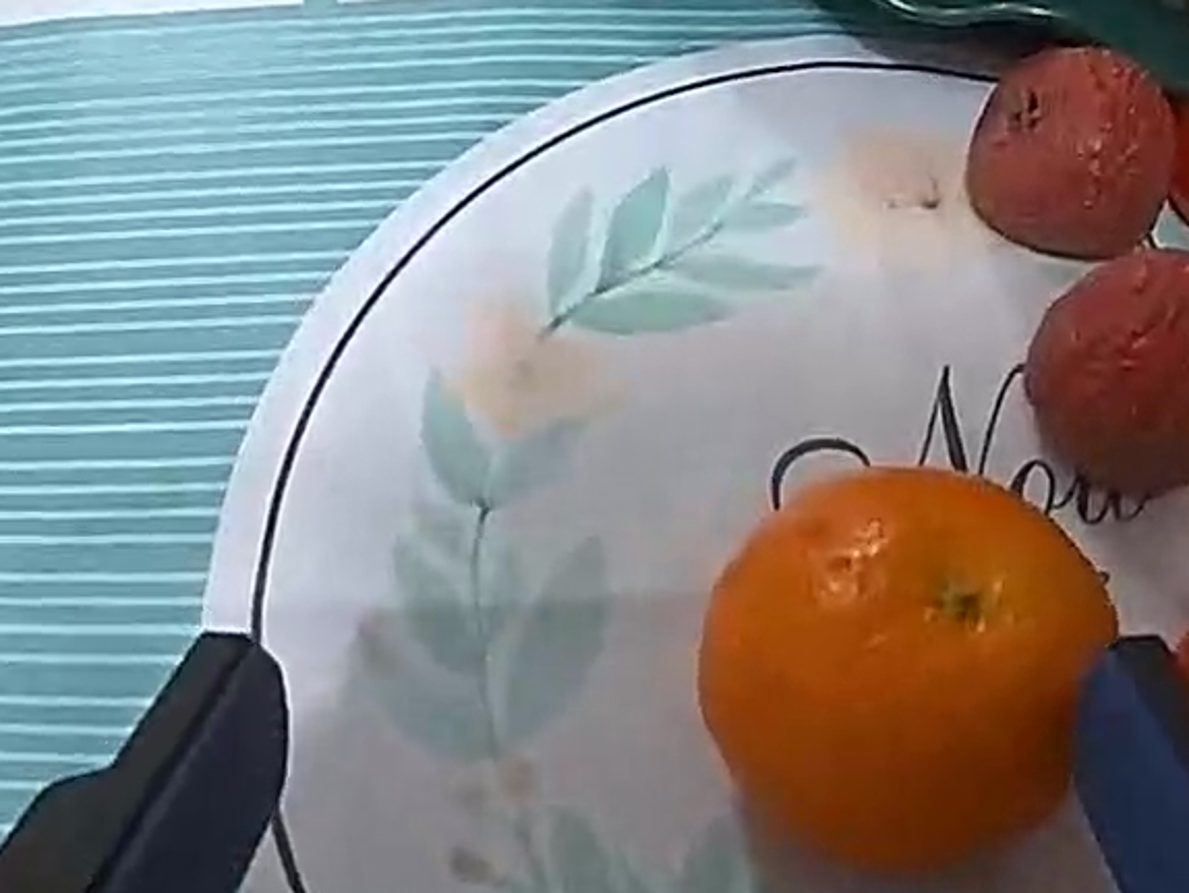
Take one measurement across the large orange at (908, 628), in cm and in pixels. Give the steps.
Real size ≈ 4.3 cm
Edge pixels: (835, 859), (957, 474)
Size in pixels = √((957 - 835)² + (859 - 474)²) = 404 px
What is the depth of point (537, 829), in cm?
14.1
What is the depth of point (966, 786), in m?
0.12
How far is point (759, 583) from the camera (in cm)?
13.1
